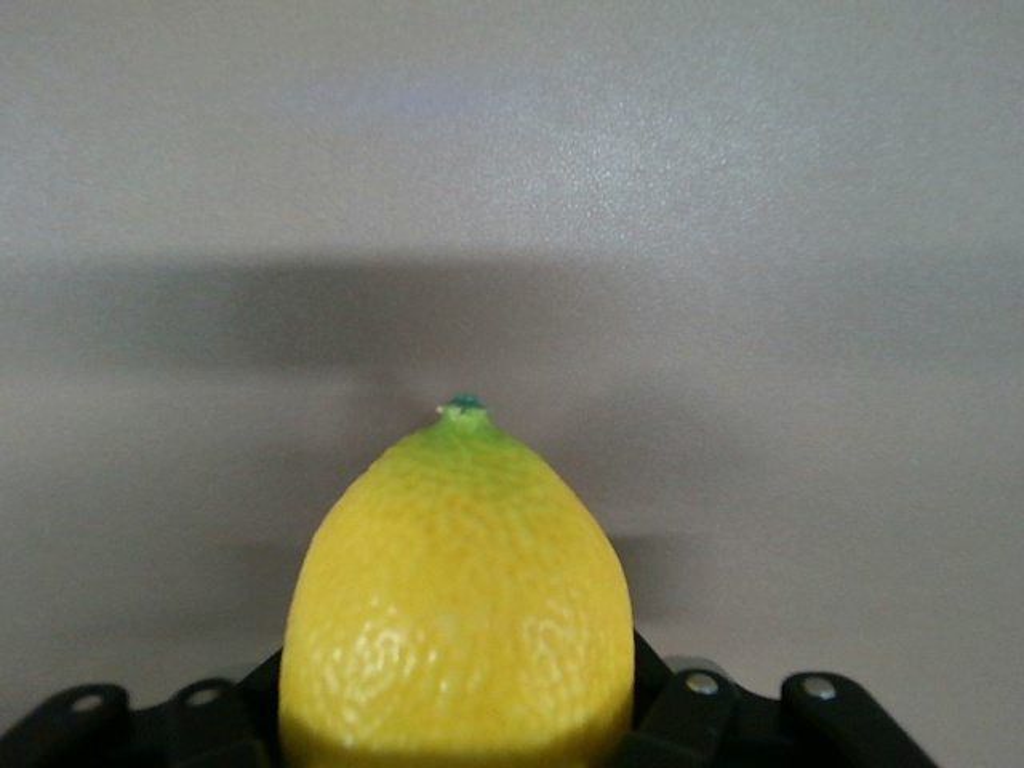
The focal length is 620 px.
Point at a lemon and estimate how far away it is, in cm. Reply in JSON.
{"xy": [460, 631], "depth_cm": 9.0}
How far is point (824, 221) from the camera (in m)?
0.157
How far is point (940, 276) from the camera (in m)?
0.160
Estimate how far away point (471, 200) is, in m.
0.155
